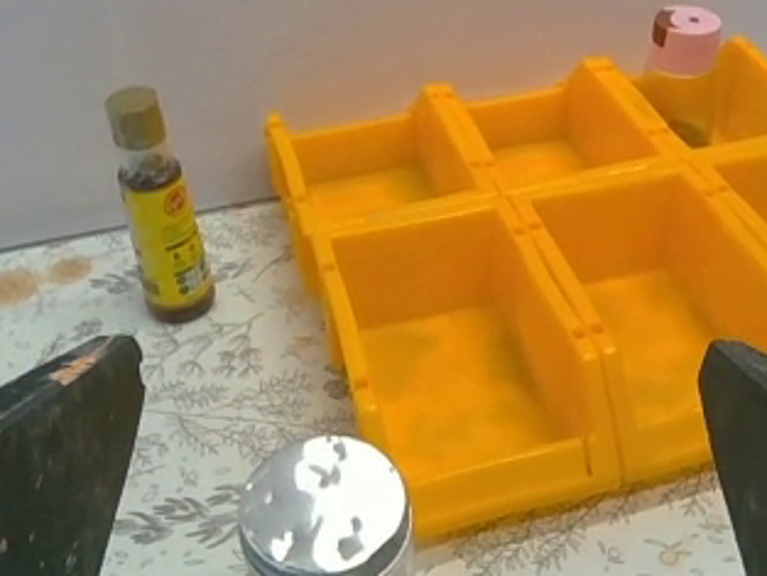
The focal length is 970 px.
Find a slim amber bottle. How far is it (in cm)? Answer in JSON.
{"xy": [167, 243], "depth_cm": 57.3}
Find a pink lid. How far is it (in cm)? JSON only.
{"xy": [684, 30], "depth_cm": 66.9}
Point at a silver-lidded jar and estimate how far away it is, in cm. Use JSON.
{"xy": [327, 506], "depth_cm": 32.1}
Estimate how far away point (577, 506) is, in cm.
49.5
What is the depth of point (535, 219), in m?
0.56
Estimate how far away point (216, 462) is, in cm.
52.3
